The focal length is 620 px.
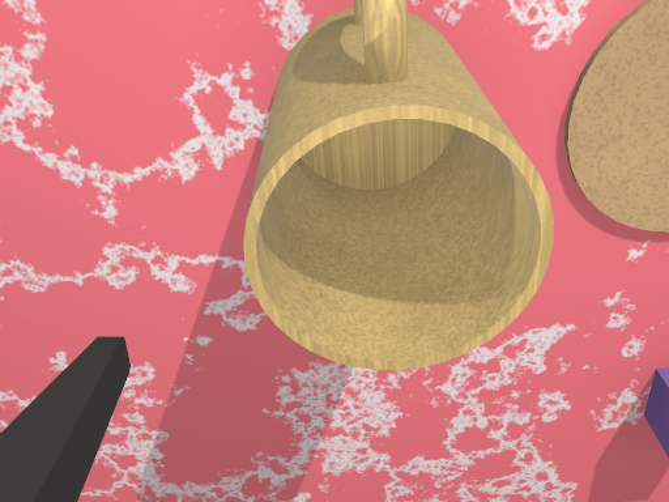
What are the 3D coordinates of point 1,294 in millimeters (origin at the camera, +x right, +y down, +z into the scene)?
(-153, 20, 286)

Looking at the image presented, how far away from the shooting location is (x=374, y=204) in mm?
244

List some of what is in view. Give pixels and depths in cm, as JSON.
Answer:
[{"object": "mug", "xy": [391, 199], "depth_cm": 24.6}]

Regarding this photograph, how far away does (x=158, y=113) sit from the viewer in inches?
9.52

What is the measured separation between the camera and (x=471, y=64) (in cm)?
23.3

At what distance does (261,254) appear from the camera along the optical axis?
0.516 feet

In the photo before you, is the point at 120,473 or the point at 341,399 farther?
the point at 120,473

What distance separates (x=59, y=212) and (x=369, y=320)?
15.6cm

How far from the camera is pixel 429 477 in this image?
35.7cm

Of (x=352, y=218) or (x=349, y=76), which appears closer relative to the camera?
(x=349, y=76)

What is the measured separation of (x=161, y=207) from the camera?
26.3 cm

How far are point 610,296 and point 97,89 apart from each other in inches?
9.47

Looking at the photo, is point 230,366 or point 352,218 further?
point 230,366

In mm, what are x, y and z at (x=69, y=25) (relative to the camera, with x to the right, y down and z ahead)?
(-95, -81, 224)

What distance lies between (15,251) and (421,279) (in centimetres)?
18.6

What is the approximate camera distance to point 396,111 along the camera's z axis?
5.13 inches

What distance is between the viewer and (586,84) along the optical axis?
9.19 inches

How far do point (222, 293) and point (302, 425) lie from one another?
0.307ft
